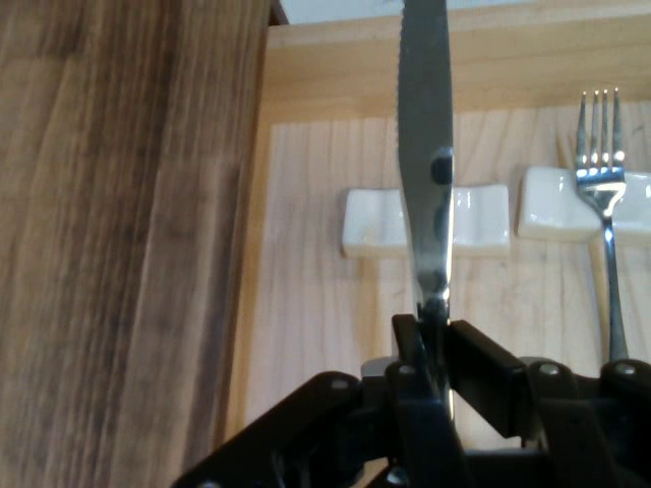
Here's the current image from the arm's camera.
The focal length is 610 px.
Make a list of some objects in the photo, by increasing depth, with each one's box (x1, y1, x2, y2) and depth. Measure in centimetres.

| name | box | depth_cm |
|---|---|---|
| silver fork | [576, 88, 628, 361] | 36.7 |
| white ceramic cutlery rest | [518, 167, 651, 245] | 37.6 |
| white ceramic cutlery rest | [342, 185, 511, 258] | 39.8 |
| light wooden tray | [227, 0, 651, 447] | 45.0 |

